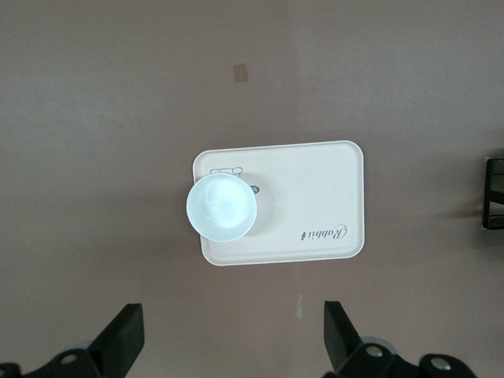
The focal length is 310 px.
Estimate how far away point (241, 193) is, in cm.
54.1
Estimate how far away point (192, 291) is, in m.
0.603
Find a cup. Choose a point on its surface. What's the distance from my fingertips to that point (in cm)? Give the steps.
Where the fingertips would meet: at (235, 307), depth ~ 16.4 cm
Cup: at (221, 208), depth ~ 55.5 cm
Forward = object depth - fingertip depth = 55.5 - 16.4 = 39.1 cm
Right of the fingertips ~ -4.9 cm
Down from the fingertips ~ -3.3 cm
Straight-line distance = sqrt(forward**2 + right**2 + down**2) = sqrt(39.1**2 + (-4.9)**2 + (-3.3)**2) = 39.5 cm
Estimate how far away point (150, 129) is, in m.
0.549
